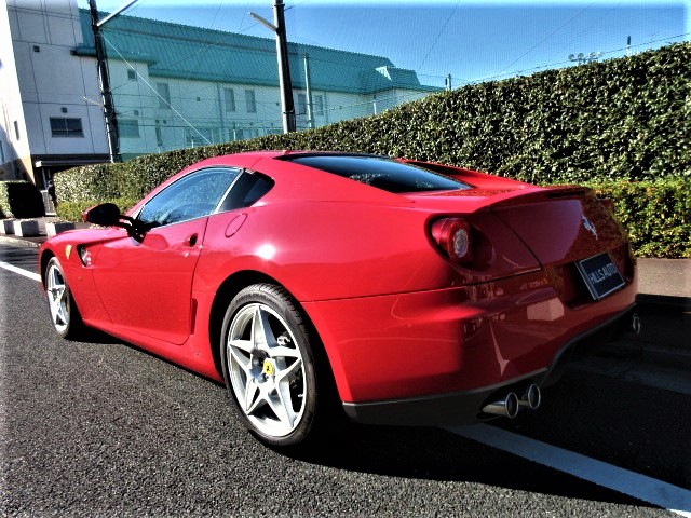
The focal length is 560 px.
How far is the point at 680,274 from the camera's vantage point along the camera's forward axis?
17.0 feet

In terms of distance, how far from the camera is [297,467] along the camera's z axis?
2.42m

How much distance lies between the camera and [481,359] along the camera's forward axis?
2.00 metres

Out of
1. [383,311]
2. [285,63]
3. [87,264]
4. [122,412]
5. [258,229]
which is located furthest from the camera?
[285,63]

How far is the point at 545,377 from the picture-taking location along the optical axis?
7.18ft

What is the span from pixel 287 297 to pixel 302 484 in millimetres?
770

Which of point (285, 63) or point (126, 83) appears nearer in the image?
point (285, 63)

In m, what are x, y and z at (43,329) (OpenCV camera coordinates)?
(-2.73, 0.64, 5.03)

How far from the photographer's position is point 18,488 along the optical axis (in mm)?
2359

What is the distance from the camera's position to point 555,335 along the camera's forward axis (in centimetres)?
221

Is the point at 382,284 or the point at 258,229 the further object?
the point at 258,229

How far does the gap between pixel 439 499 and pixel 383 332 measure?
68 cm

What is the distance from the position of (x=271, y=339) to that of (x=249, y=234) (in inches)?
19.6

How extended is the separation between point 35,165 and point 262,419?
3691 cm

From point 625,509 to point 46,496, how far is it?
2.26m

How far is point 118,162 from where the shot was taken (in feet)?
61.6

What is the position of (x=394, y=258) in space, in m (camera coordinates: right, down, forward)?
(0.19, 0.00, 2.12)

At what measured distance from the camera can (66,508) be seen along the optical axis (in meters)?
2.19

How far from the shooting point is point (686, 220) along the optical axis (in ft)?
19.0

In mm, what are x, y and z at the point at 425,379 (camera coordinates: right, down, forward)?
(298, 446, 2062)

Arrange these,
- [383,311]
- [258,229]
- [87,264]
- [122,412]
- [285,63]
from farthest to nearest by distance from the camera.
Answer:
[285,63] → [87,264] → [122,412] → [258,229] → [383,311]

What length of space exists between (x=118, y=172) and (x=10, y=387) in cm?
1636

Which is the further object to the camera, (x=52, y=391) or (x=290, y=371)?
(x=52, y=391)
